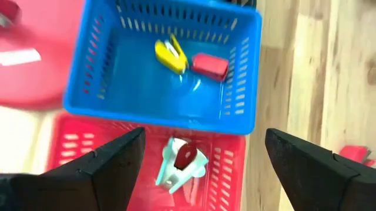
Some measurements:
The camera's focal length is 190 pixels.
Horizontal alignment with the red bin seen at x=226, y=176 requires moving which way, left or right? Right
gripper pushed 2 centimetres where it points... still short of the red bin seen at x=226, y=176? Yes
